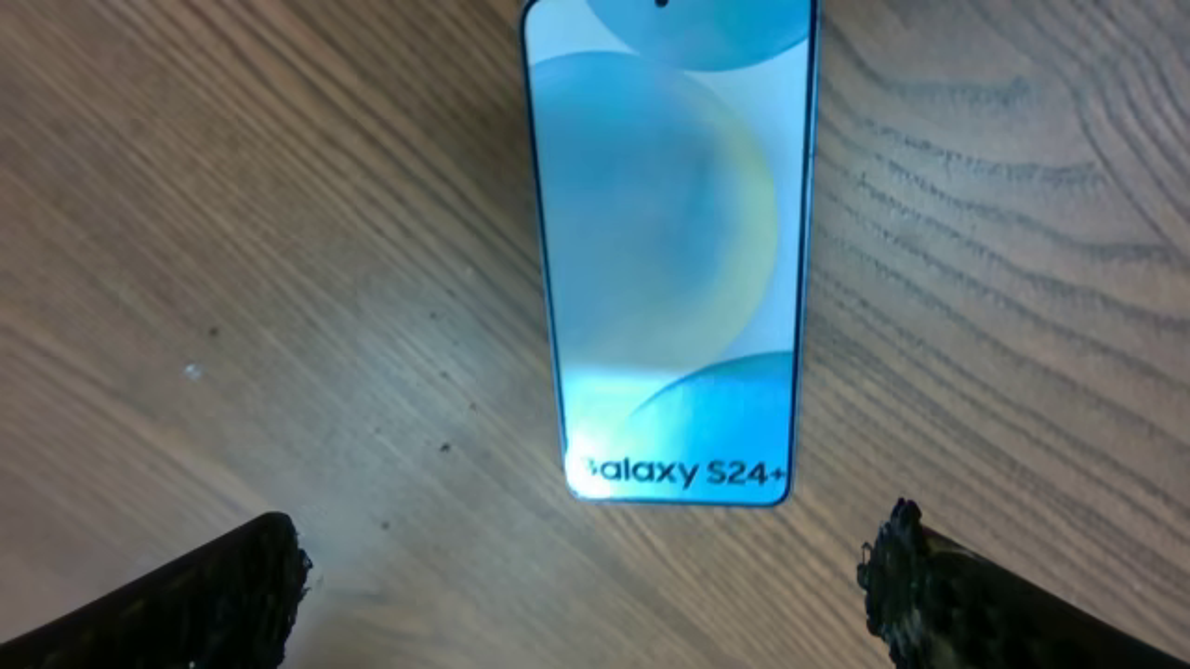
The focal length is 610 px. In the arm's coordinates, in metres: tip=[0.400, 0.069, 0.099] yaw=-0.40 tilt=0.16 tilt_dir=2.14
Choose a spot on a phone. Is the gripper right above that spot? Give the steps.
Phone: pixel (672, 80)
Going straight down, the gripper lands at: (636, 335)
Offset right in the picture ≈ 0.008 m
Offset up in the picture ≈ 0.072 m
Picture right, in the arm's axes = (cos(yaw), sin(yaw)) = (cos(-0.40), sin(-0.40)) = (0.921, -0.389)
Picture up, in the arm's axes = (-sin(yaw), cos(yaw)) = (0.389, 0.921)
Move = offset right * picture right + offset up * picture up = 0.008 * (0.921, -0.389) + 0.072 * (0.389, 0.921) = (0.035, 0.063) m
Target = tip + move = (0.400, 0.069) + (0.035, 0.063) = (0.435, 0.132) m
Length of the move = sqrt(0.035^2 + 0.063^2) = 0.072 m
Lined up (within 0.02 m)? 0.072 >= 0.02, so no
